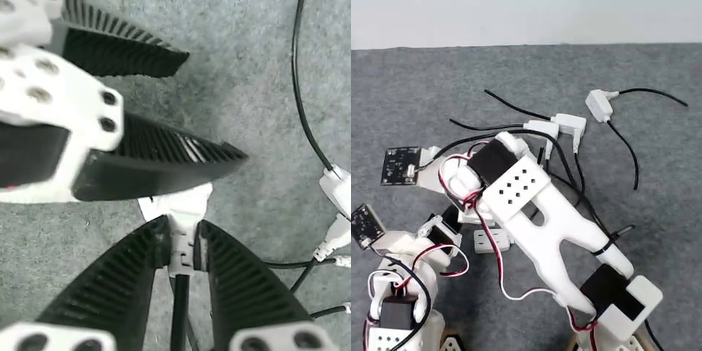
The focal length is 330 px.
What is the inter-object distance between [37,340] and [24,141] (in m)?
0.047

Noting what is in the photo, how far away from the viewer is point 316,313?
0.889 feet

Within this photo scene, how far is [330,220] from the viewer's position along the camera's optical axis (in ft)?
0.834

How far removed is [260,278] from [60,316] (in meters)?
0.053

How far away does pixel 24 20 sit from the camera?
0.286 ft

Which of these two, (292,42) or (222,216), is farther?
(222,216)

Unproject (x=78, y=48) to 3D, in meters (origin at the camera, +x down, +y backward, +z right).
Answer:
(-0.047, -0.127, -0.036)

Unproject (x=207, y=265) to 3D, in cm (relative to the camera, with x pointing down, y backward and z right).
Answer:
(3.2, -11.8, 1.1)

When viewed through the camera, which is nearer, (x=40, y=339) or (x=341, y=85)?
(x=40, y=339)

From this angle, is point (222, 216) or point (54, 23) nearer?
point (54, 23)

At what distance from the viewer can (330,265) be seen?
0.874 ft

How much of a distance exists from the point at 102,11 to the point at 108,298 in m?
0.107

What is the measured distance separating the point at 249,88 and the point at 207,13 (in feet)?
0.176

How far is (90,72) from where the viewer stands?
0.455 feet

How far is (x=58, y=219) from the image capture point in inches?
9.38

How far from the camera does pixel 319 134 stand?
0.234 m

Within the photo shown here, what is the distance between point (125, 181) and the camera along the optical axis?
0.103 meters

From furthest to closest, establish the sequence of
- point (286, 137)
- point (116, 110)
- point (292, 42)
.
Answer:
point (286, 137) > point (292, 42) > point (116, 110)

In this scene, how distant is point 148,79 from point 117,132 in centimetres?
13.1

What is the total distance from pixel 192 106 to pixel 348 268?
19.0 cm

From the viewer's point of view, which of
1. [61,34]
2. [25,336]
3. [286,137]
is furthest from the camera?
[286,137]

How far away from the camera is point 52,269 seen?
24.8cm

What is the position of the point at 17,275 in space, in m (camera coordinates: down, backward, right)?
(0.071, -0.247, -0.112)
